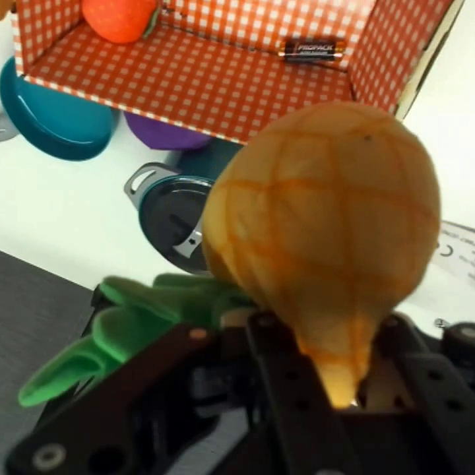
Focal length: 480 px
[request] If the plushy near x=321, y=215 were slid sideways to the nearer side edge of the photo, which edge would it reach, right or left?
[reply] Right.
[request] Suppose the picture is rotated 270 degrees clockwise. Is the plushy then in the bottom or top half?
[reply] Top.
